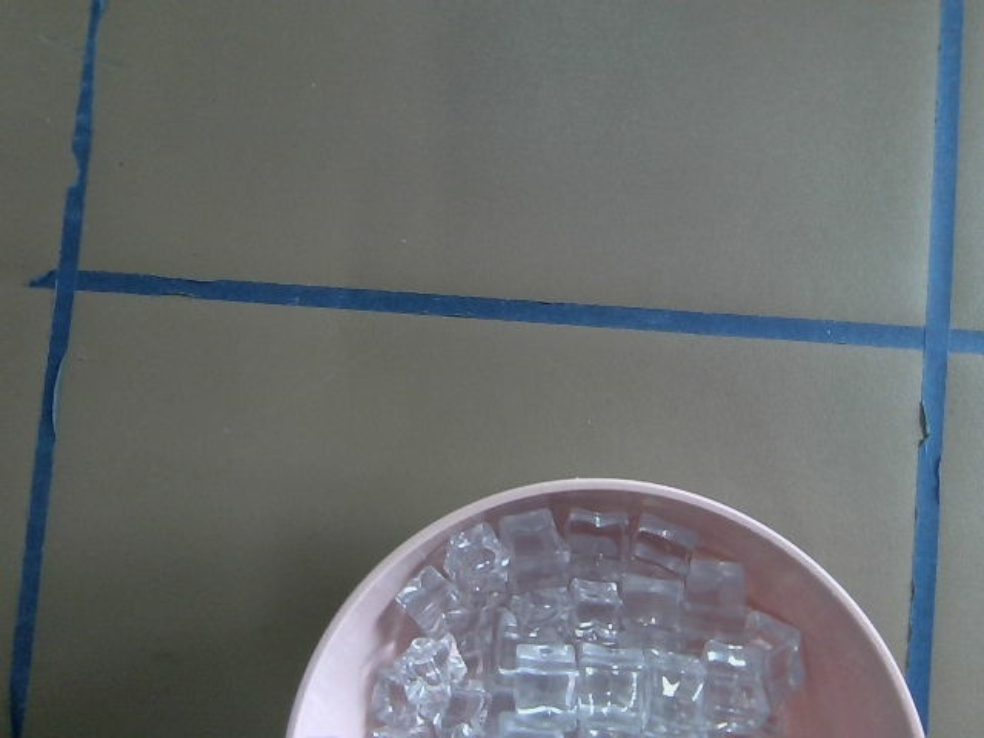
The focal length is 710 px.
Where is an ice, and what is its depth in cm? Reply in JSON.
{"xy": [664, 545], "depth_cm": 27.1}
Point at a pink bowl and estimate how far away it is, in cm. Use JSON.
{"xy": [855, 695], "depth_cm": 24.0}
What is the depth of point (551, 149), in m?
0.33
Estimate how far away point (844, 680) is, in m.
0.24
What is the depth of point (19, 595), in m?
0.34
